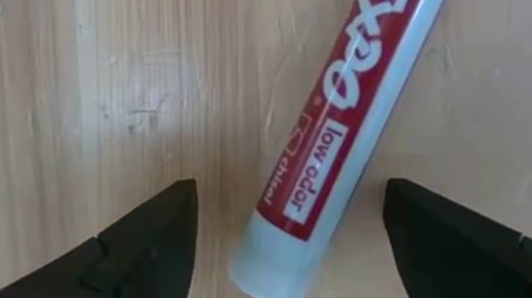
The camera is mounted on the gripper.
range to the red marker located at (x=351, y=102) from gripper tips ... 2.9 centimetres
